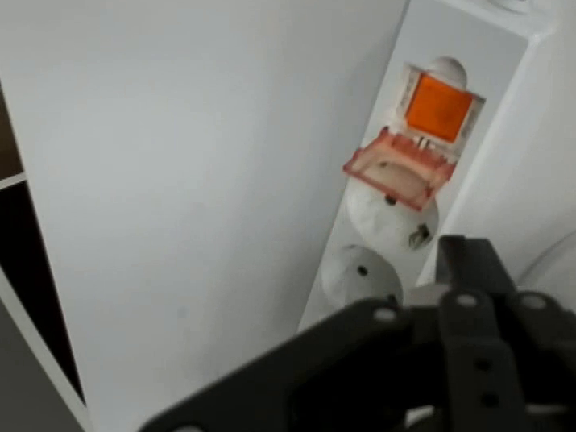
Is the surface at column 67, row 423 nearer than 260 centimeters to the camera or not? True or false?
True
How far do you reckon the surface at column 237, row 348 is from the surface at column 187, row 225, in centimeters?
8.9 centimeters
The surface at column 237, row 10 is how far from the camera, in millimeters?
293 millimeters
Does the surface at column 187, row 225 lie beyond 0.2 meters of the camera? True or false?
True
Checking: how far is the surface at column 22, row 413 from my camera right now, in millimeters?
1063 millimeters
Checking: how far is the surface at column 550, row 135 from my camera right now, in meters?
0.232 meters
